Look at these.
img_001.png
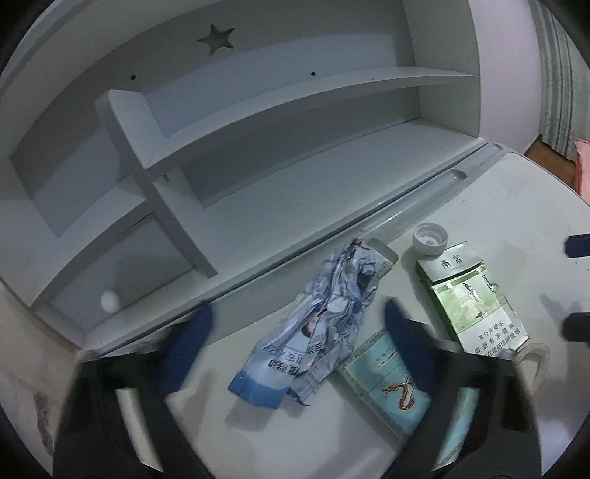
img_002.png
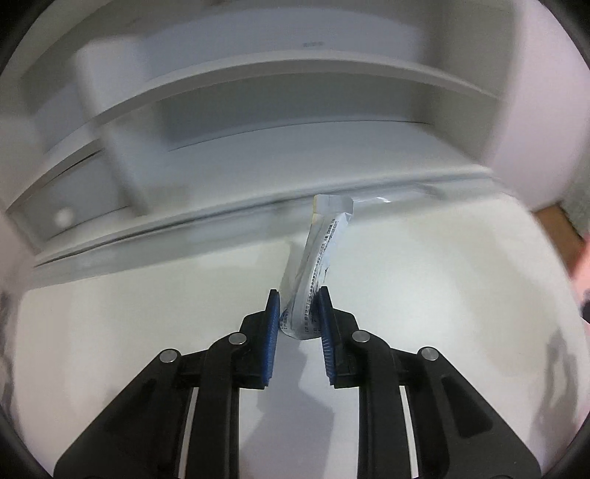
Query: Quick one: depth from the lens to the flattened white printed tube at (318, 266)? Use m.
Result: approx. 0.131 m
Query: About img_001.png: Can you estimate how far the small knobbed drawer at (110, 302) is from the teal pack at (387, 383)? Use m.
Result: approx. 0.259 m
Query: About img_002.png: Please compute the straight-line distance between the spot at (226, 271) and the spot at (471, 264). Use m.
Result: approx. 0.217 m
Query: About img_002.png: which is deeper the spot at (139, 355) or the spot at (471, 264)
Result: the spot at (471, 264)
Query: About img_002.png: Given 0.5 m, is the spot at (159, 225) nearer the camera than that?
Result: yes
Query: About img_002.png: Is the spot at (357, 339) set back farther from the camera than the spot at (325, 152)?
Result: no
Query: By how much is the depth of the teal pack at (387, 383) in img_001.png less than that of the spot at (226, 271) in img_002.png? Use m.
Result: 0.066 m
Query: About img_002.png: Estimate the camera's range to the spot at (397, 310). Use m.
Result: approx. 0.145 m
